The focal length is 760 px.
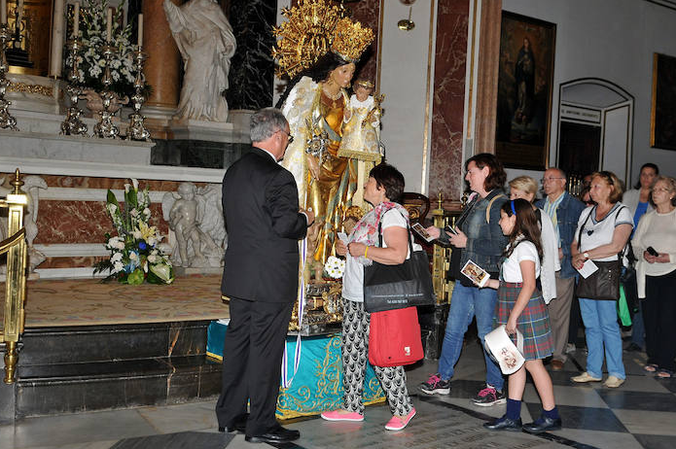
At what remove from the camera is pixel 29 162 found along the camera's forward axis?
24.1ft

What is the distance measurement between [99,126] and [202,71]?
5.63 ft

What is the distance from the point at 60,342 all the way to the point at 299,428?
5.77 ft

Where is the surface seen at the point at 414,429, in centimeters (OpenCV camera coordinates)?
(50, 134, 496)

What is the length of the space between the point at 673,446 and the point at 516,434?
38.9 inches

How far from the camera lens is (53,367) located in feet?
17.1

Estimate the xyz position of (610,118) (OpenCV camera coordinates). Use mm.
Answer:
(5989, -2341, 16299)

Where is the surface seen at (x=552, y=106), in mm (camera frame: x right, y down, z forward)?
(4248, -2335, 14698)

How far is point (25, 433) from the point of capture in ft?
15.2

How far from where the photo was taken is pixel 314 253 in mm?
5900

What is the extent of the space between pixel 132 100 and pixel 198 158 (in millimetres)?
1357

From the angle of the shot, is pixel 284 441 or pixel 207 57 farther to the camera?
pixel 207 57

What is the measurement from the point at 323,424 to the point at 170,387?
3.71ft

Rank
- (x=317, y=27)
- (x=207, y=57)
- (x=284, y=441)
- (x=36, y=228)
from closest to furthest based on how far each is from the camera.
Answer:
(x=284, y=441)
(x=317, y=27)
(x=36, y=228)
(x=207, y=57)

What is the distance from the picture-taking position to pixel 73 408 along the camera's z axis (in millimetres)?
5038

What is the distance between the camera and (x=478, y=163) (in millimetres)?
5484

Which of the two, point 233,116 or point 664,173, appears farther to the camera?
point 664,173

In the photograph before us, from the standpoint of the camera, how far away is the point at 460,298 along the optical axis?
583cm

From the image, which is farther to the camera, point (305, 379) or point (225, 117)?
point (225, 117)

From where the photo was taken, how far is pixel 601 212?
20.8ft

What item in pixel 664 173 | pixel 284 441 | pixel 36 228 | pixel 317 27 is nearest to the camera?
pixel 284 441

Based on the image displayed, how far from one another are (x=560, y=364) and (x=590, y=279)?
1056mm

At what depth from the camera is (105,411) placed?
5.11 meters
